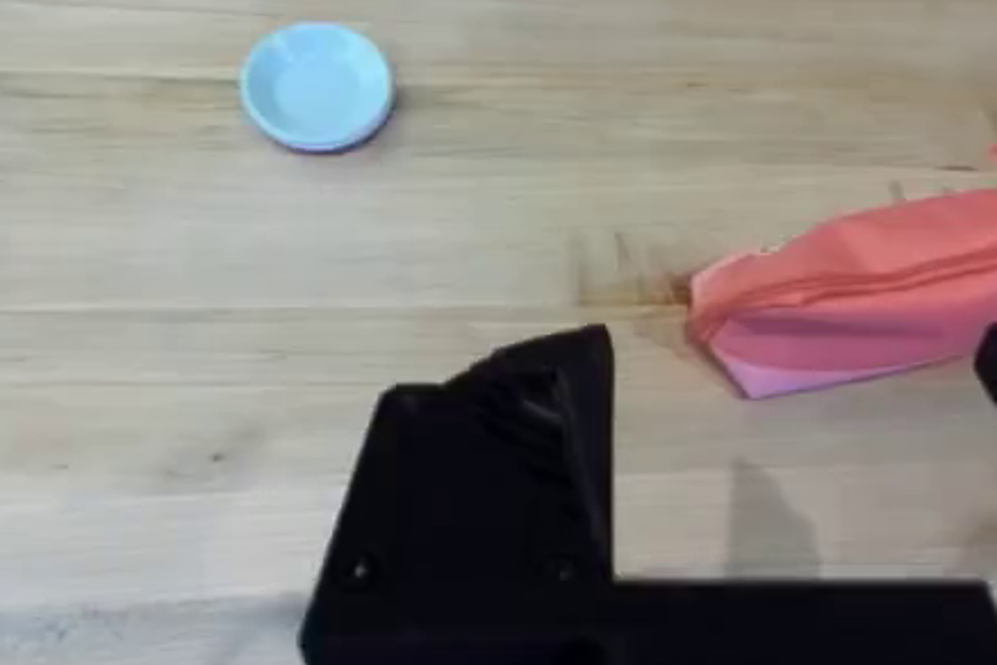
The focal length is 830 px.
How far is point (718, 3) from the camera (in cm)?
54.3
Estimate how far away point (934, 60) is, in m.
0.555
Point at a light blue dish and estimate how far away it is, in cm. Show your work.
Location: (315, 87)
Edge pixels: (240, 87), (394, 87)
Size in the image = 394 - 240 = 154 px
Real size ≈ 8.2 cm
Distance from the camera = focal length * real size / size in the image = 830 * 8.2 / 154 = 44.2 cm
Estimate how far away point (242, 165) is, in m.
0.453
